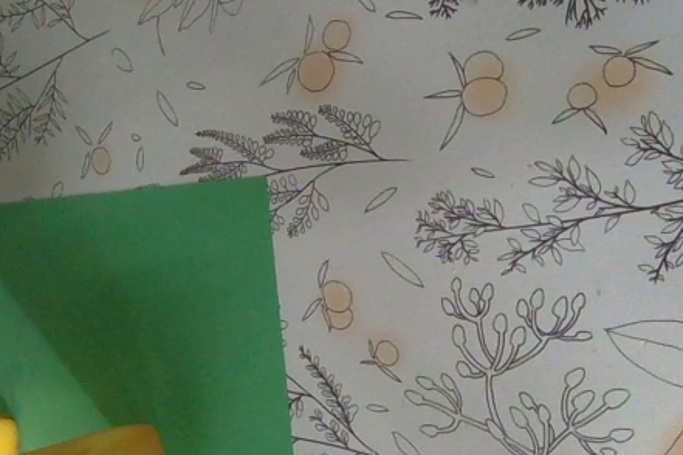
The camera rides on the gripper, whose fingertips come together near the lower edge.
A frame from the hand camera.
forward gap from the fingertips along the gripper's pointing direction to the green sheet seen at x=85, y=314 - 4.3 in
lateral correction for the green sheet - Left
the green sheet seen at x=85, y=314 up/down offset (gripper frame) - 1.8 in down
